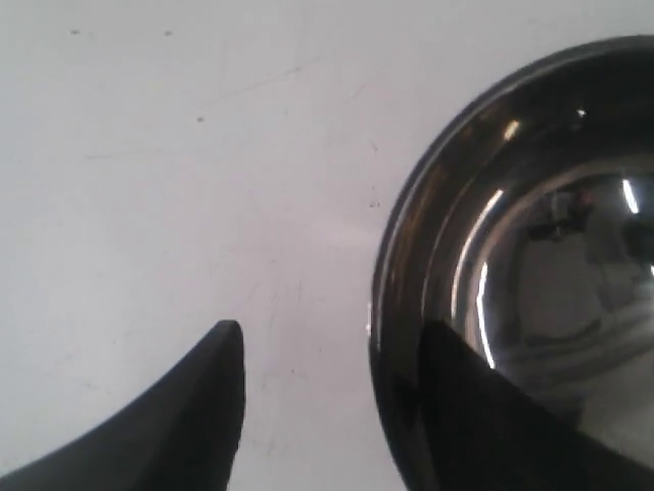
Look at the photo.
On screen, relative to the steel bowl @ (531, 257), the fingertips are lower.
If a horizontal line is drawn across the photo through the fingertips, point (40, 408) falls below it.
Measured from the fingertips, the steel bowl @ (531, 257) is 6 cm away.
